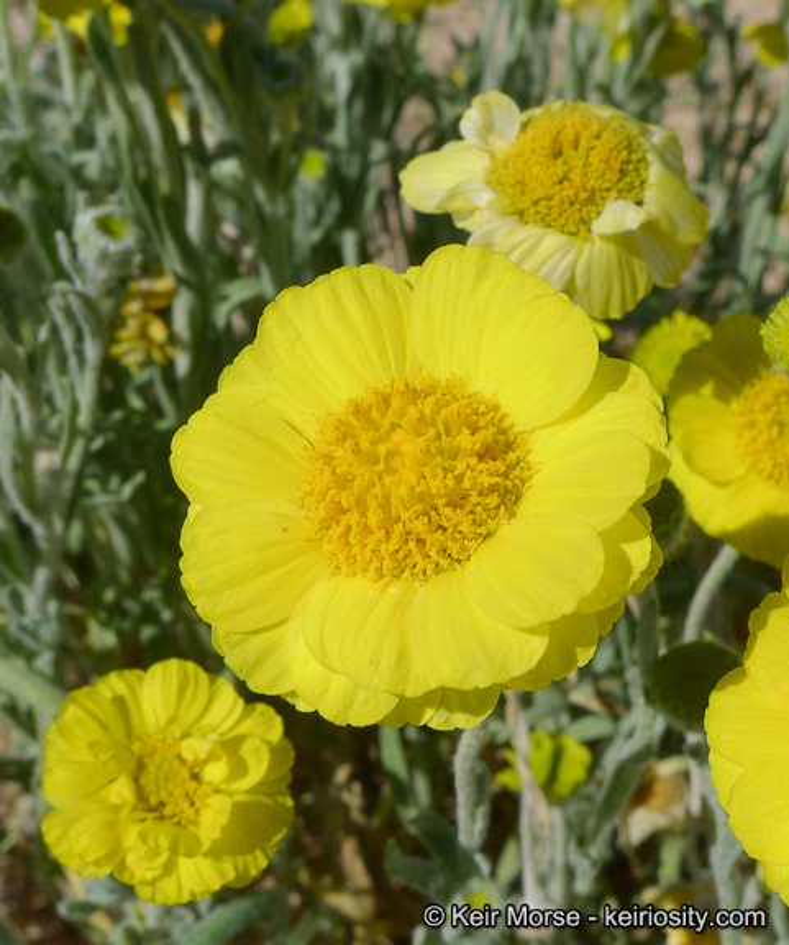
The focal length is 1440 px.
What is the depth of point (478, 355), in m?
0.127
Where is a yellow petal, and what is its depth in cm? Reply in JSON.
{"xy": [412, 637], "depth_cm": 11.4}
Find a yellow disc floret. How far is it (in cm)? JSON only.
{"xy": [412, 479], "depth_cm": 12.2}
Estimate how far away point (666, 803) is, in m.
0.172
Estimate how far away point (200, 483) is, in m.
0.123
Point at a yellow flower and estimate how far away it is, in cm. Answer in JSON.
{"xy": [419, 493], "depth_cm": 12.2}
